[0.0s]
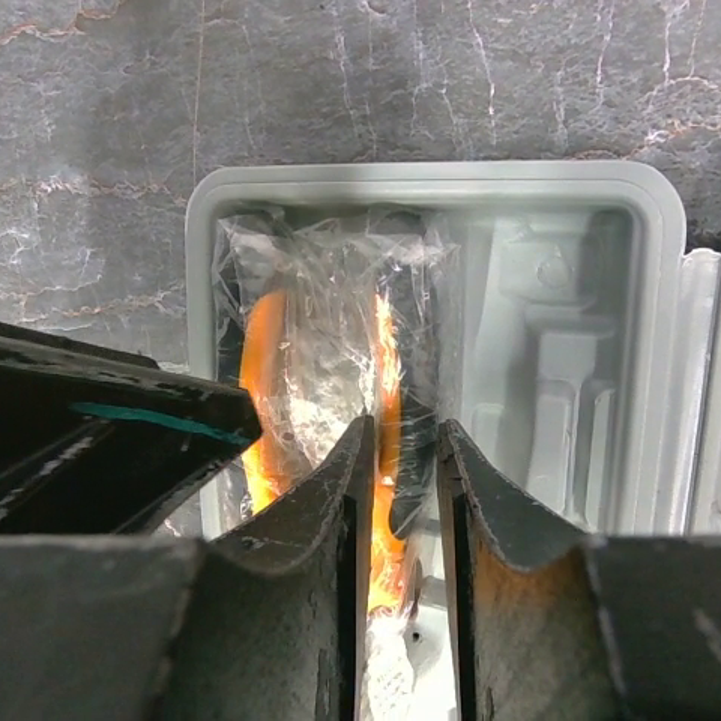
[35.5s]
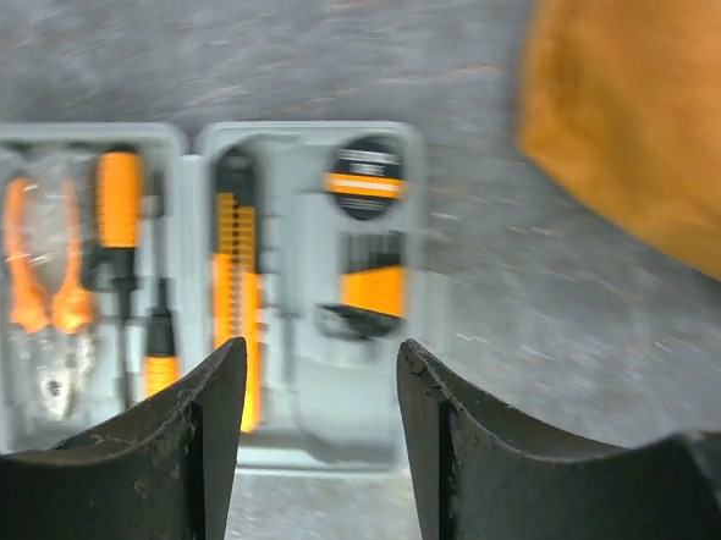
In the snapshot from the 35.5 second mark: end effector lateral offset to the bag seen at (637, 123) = right by 0.142 m
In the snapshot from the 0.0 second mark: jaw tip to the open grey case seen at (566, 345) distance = 0.048 m
